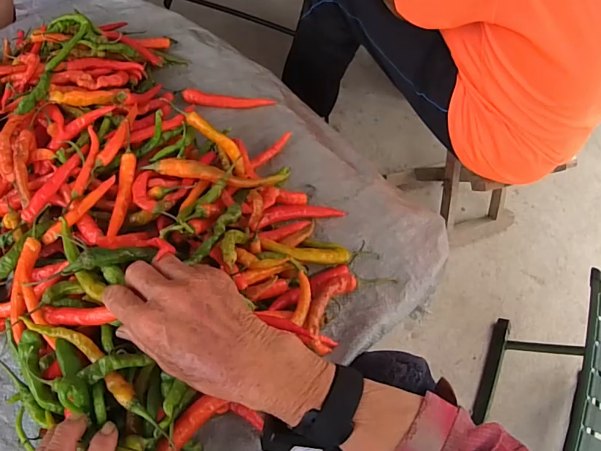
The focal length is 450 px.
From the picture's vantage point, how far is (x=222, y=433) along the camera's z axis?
360mm

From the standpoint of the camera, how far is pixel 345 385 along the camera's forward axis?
29.2 cm

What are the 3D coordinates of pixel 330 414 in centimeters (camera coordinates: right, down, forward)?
(2.1, 12.4, 27.6)

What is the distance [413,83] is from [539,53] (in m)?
0.247

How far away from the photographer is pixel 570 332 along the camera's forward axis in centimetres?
104.7

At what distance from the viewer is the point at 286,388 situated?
0.909ft

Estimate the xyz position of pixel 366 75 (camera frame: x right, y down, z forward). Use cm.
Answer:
(19.7, -44.0, 126.1)

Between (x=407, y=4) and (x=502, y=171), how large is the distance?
1.071ft

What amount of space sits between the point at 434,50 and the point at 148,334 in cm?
64.3

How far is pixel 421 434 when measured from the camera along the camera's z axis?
28.5cm

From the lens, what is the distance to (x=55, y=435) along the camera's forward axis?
0.251 m

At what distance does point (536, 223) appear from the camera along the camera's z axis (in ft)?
3.965

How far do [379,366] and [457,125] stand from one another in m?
0.486

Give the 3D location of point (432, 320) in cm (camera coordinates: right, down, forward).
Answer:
(29.5, 20.8, 95.1)

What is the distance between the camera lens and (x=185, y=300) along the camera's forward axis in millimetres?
278

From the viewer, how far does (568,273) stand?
1.150 m
